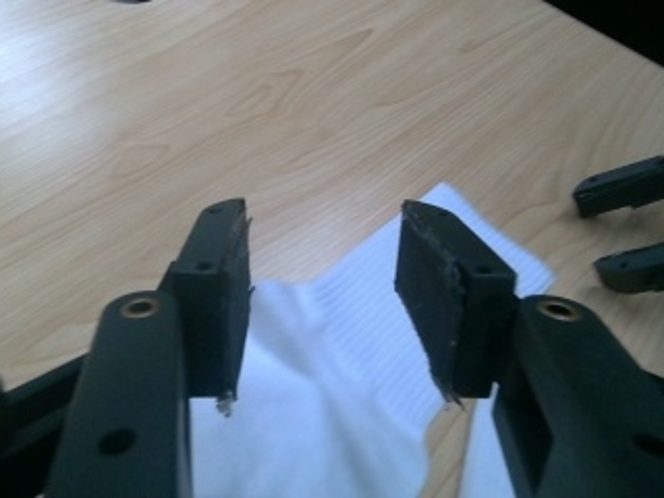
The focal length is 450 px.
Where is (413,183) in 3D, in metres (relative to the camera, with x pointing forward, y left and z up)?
(0.244, -0.043, 0.035)

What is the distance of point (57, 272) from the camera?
177 mm

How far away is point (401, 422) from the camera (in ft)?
0.58

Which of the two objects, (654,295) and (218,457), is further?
(654,295)

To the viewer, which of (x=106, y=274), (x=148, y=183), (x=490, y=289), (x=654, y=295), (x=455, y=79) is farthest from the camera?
(x=455, y=79)

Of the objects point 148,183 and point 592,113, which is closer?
point 148,183

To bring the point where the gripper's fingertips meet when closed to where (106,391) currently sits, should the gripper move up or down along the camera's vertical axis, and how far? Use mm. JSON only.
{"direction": "down", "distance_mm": 17}

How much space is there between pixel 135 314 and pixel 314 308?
0.12 meters

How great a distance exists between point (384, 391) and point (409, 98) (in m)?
0.18

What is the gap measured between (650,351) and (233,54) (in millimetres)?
269

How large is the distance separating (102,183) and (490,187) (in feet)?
0.66

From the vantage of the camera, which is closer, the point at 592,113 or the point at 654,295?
the point at 654,295

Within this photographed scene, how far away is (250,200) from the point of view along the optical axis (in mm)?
217

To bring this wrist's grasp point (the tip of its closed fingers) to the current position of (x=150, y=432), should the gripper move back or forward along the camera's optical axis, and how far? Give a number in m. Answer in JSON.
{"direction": "back", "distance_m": 0.061}

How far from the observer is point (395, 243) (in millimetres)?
221

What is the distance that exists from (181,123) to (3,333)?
13.0cm

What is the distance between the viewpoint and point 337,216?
0.728 feet

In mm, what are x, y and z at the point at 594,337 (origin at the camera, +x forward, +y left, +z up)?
(72, -40, -14)

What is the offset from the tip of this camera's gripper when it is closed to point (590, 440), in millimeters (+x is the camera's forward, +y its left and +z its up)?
(-58, -29, -20)

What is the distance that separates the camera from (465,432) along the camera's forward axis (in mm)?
181

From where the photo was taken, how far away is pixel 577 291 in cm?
23.0

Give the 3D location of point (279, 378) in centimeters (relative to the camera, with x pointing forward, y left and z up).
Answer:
(17.6, 2.1, -5.1)

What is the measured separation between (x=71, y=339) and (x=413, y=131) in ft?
0.67

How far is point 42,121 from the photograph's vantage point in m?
0.21

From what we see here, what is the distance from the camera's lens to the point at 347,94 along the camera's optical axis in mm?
271

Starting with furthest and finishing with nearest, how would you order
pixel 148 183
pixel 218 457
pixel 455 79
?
pixel 455 79 → pixel 148 183 → pixel 218 457

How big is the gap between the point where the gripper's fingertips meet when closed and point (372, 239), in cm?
10.9
